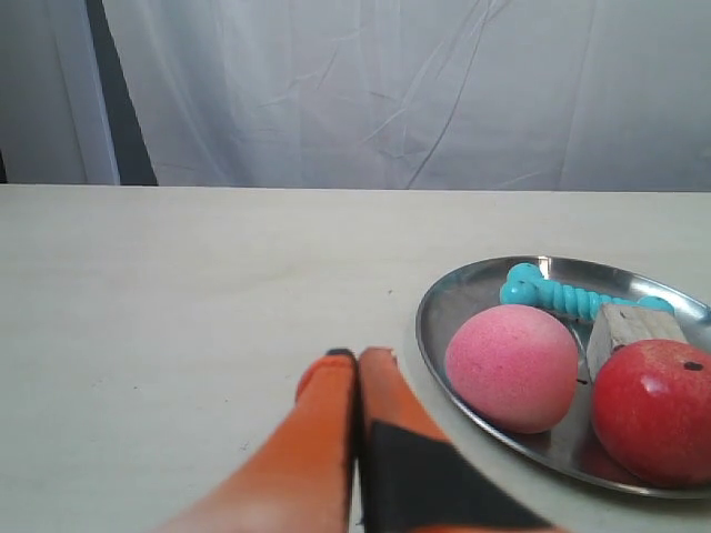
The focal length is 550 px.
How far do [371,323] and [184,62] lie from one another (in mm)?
526

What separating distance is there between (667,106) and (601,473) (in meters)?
0.679

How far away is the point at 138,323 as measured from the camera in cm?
44.3

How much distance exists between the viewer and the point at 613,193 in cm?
72.9

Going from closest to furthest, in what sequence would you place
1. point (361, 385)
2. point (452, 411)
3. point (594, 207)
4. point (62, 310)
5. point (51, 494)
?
point (361, 385) → point (51, 494) → point (452, 411) → point (62, 310) → point (594, 207)

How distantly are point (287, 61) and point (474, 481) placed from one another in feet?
2.489

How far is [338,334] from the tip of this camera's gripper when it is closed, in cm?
32.1

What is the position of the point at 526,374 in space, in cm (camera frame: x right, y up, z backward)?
(10.1, -7.8, -32.2)

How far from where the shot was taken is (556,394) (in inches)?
12.71

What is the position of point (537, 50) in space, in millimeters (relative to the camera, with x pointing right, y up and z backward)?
(258, 269, -775)

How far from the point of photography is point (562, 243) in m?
0.594

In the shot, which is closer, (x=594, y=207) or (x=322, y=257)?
(x=322, y=257)

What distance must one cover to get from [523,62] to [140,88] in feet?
1.823

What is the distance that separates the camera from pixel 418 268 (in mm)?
536

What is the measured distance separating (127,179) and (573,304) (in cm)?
88.0

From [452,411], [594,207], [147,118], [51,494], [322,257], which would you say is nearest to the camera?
[51,494]

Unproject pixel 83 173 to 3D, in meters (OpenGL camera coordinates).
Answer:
(-0.518, 0.131, -1.060)

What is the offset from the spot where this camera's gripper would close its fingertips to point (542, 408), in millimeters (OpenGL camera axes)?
(109, -66, -204)

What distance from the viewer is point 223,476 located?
31.9 centimetres

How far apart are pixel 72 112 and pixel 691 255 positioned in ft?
3.251

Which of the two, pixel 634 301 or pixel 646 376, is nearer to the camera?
pixel 646 376

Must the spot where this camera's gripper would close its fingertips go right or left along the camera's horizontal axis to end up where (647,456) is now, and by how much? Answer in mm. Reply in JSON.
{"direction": "right", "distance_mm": 157}

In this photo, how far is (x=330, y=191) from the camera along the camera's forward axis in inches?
27.66

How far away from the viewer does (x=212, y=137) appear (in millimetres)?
839

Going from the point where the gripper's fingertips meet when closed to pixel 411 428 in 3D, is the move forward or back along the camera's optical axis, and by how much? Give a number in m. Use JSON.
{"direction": "back", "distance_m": 0.036}

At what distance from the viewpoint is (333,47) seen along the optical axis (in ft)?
2.497

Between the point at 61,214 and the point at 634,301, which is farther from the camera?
the point at 61,214
